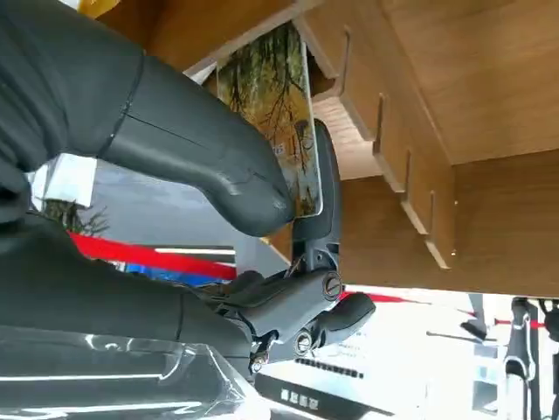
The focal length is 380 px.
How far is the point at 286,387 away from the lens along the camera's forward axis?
5.69m

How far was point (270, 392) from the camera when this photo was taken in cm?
582.8

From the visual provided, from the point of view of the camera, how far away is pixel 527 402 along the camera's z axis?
5.027 ft

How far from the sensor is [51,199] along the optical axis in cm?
263.5

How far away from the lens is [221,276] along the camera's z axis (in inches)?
46.57

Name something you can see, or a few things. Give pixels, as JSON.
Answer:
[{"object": "card", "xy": [272, 122]}]
